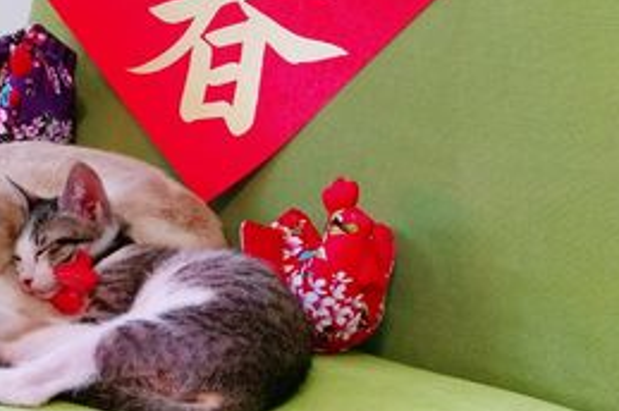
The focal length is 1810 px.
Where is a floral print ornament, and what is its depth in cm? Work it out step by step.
Position in the image: (331, 266)
Endpoints: (295, 209), (366, 338)
Apparent size = √((366 - 295)² + (338 - 209)²) = 147 px
Actual size ≈ 10.2 cm
Depth = focal length · actual size / apparent size = 1810 · 10.2 / 147 = 125.6 cm
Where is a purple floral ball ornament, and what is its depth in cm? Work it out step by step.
Position in the image: (27, 89)
Endpoints: (25, 139), (34, 25)
Apparent size = √((34 - 25)² + (139 - 25)²) = 114 px
Actual size ≈ 9.6 cm
Depth = focal length · actual size / apparent size = 1810 · 9.6 / 114 = 152.4 cm
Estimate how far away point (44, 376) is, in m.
1.162
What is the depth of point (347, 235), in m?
1.246
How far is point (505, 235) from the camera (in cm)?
122.4
